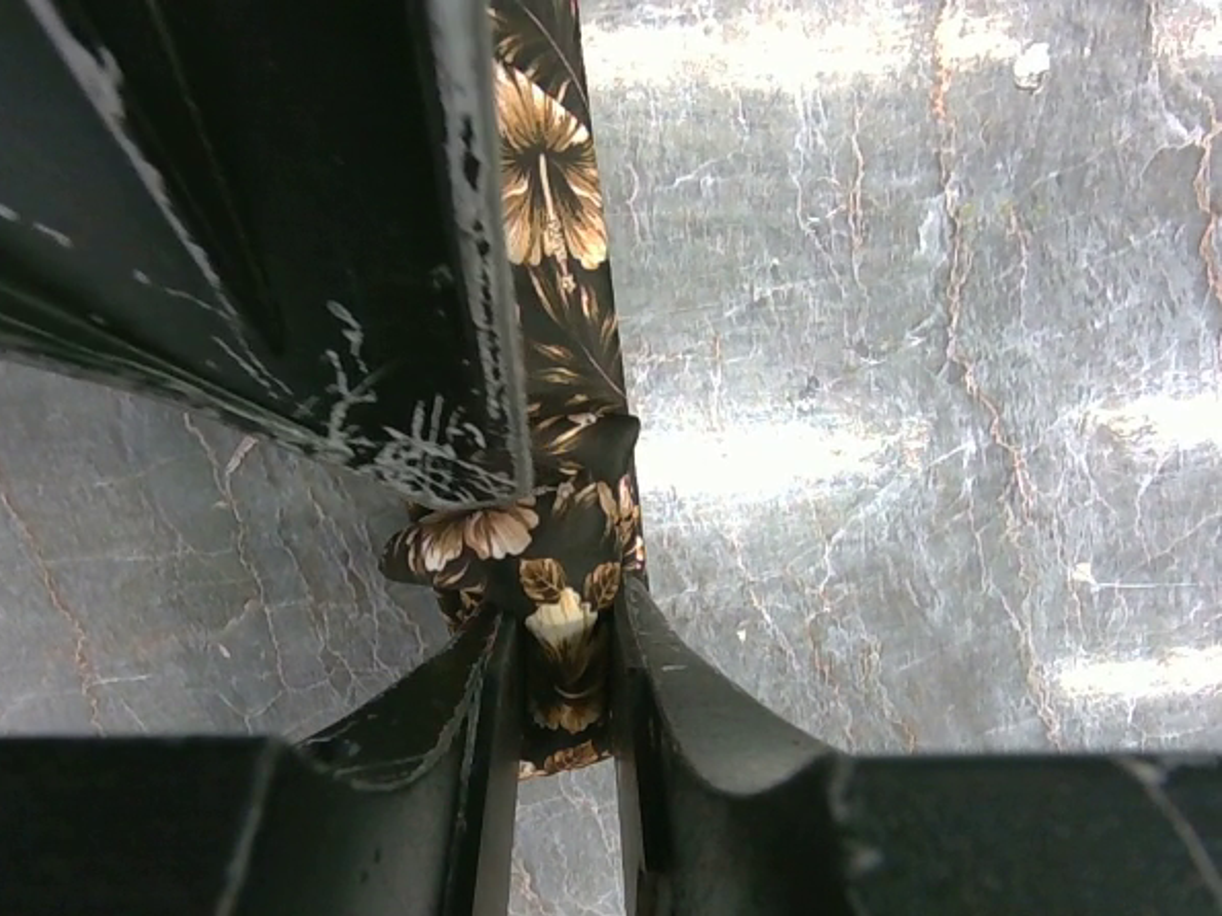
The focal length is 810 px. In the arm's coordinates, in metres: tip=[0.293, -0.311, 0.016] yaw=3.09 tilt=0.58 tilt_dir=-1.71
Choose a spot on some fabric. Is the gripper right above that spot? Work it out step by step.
Fabric: at (549, 555)
Spot straight below the gripper: (567, 596)
Gap right in the picture ~ -0.004 m
Gap up in the picture ~ 0.019 m
Picture right, in the arm's axes = (cos(yaw), sin(yaw)) = (cos(3.09), sin(3.09)) = (-0.999, 0.052)
Picture up, in the arm's axes = (-sin(yaw), cos(yaw)) = (-0.052, -0.999)
Move = gap right * picture right + gap up * picture up = -0.004 * (-0.999, 0.052) + 0.019 * (-0.052, -0.999) = (0.003, -0.019) m
Goal = tip + move = (0.293, -0.311) + (0.003, -0.019) = (0.296, -0.330) m
Length of the move = sqrt(0.003**2 + (-0.019)**2) = 0.019 m
Lined up (within 0.02 m)? 0.019 < 0.02, so yes
